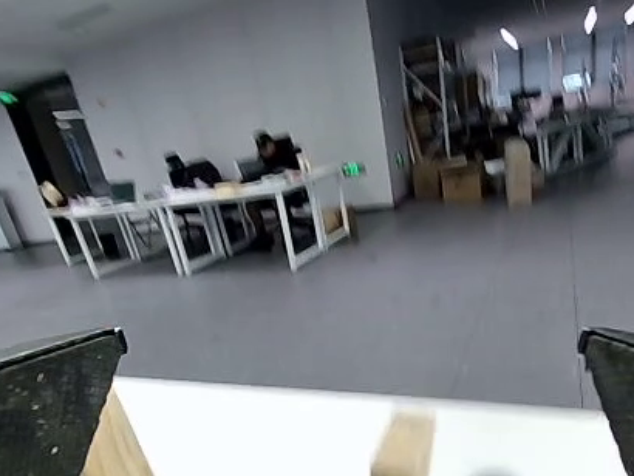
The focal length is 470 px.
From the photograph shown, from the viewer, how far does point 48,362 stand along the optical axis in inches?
3.08

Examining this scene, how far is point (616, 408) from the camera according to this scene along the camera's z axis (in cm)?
7.8

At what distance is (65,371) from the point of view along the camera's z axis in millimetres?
82

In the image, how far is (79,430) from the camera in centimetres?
8.3

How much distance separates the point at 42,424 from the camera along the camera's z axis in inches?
2.92
